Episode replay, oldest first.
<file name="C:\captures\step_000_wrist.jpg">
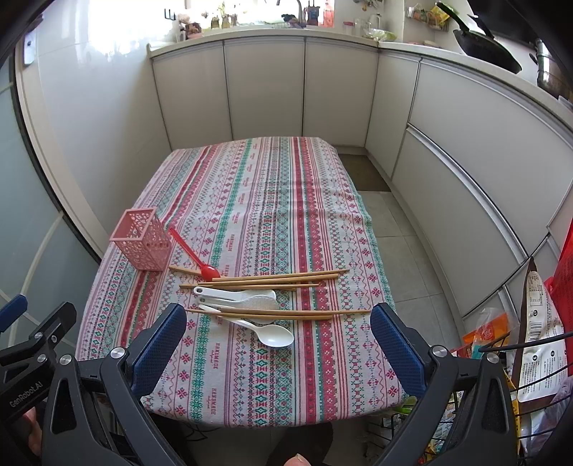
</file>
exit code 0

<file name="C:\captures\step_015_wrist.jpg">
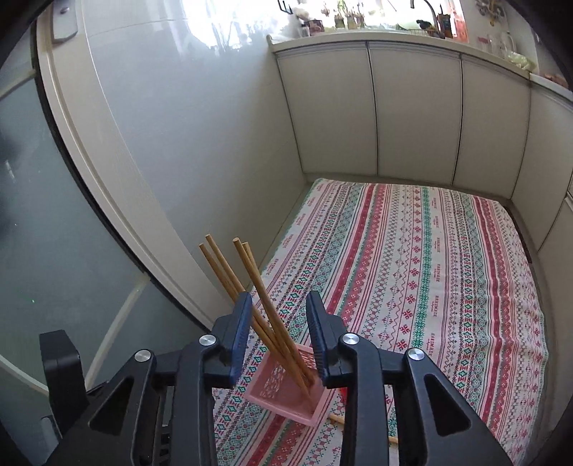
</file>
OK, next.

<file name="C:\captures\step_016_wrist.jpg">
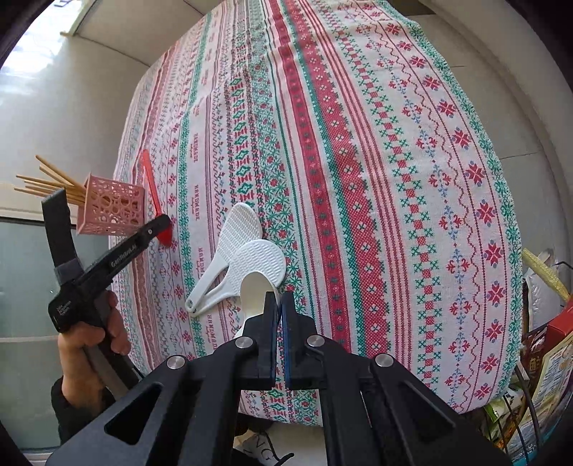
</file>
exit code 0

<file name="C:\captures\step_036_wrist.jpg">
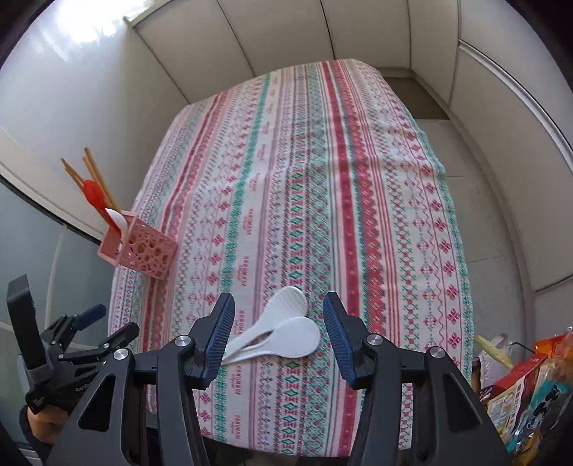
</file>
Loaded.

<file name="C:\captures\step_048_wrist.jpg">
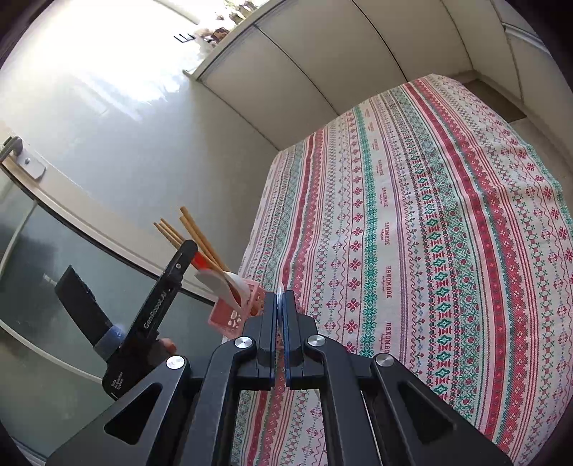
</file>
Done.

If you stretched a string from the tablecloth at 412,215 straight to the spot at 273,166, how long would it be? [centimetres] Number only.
47.1
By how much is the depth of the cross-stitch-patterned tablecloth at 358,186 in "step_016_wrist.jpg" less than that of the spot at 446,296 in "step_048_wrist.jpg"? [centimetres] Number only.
2.9
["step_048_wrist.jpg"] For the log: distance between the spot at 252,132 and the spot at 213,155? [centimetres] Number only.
33.9
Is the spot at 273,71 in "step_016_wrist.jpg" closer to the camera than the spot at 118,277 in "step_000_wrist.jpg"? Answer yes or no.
Yes.
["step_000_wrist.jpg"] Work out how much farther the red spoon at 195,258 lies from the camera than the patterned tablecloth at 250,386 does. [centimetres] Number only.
13.8
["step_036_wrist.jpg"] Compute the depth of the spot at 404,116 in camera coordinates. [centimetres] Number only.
31.4
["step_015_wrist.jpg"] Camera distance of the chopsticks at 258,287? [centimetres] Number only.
19.7
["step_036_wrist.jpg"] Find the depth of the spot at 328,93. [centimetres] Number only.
39.2
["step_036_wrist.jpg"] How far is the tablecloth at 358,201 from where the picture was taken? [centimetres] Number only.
27.7
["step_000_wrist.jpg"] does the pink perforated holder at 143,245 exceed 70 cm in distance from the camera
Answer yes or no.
No.
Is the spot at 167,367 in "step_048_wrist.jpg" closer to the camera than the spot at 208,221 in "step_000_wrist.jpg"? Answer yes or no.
Yes.
